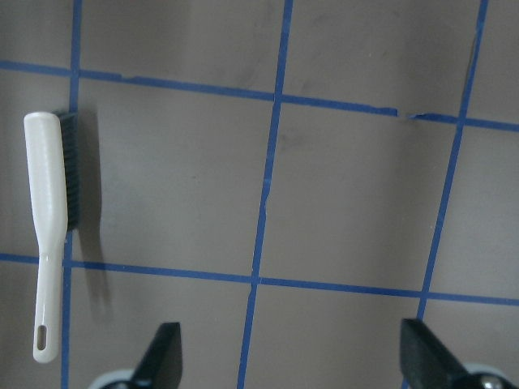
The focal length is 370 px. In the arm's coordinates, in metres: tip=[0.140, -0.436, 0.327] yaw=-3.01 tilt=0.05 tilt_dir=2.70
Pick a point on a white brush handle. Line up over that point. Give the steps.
White brush handle: pixel (45, 164)
Where the gripper would land: (259, 208)
Offset right in the picture ≈ -0.237 m
Offset up in the picture ≈ 0.065 m
Picture right, in the arm's axes = (cos(yaw), sin(yaw)) = (cos(-3.01), sin(-3.01)) = (-0.991, -0.131)
Picture up, in the arm's axes = (-sin(yaw), cos(yaw)) = (0.131, -0.991)
Move = offset right · picture right + offset up · picture up = -0.237 · (-0.991, -0.131) + 0.065 · (0.131, -0.991) = (0.243, -0.033) m
New position = tip + move = (0.140, -0.436) + (0.243, -0.033) = (0.383, -0.469) m
Distance to move = √(0.243² + (-0.033)²) = 0.245 m
Lined up before moving (within 0.02 m)? 0.245 ≥ 0.02, so no
